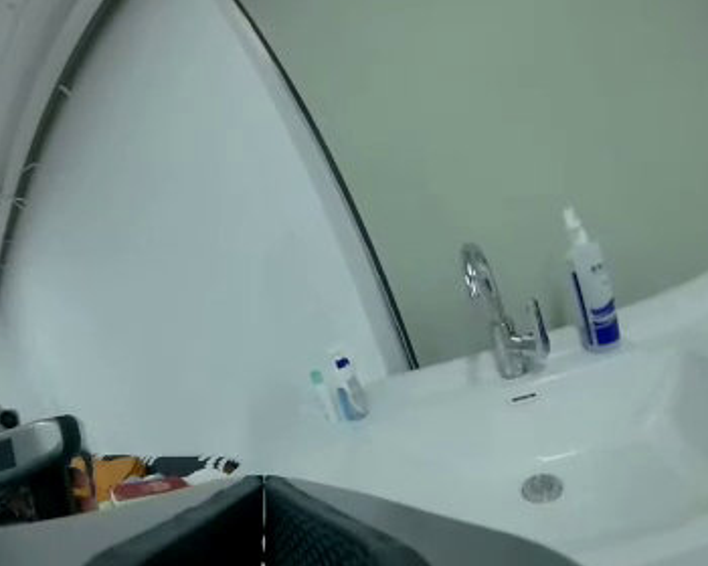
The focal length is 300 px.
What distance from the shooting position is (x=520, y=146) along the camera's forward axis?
72.1 centimetres

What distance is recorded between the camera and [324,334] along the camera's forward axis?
74.6 cm

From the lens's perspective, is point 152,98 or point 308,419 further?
point 152,98

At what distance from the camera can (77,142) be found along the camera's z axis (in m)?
1.068

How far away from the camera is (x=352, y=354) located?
2.371ft

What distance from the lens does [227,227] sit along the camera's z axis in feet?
2.664

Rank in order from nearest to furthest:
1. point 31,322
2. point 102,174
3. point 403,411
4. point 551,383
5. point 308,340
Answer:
point 551,383 → point 403,411 → point 308,340 → point 102,174 → point 31,322

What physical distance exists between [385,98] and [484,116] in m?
0.261

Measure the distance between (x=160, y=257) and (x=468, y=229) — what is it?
0.956 meters

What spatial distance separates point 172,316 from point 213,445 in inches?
19.96

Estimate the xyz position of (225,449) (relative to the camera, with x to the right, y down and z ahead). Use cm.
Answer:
(-43.4, 59.2, 90.9)

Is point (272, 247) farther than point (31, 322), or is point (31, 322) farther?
point (31, 322)

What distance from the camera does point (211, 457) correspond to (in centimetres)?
91.5

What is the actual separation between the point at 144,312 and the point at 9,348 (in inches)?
119.73

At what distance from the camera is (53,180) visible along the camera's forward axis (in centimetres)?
119.1

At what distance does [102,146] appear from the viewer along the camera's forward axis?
995 millimetres

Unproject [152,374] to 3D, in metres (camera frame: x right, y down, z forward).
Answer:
(-0.797, 0.362, 1.007)
